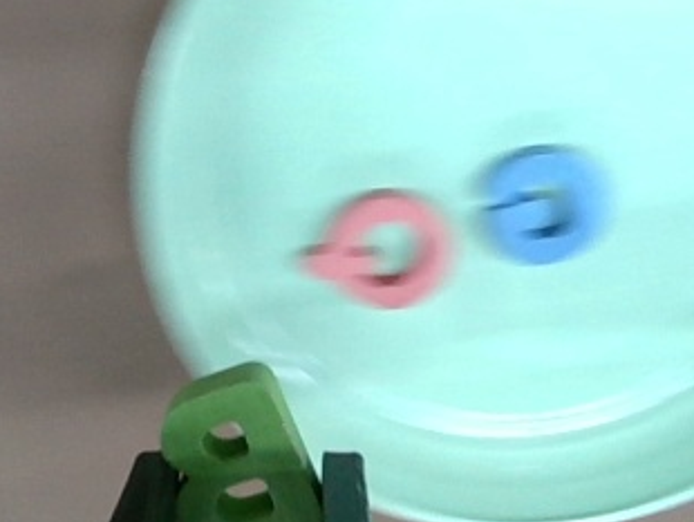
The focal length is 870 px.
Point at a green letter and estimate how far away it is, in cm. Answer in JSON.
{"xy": [238, 460], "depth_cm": 14.8}
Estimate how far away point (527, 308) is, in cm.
23.7
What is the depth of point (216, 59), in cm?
20.5
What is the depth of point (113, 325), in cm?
24.4
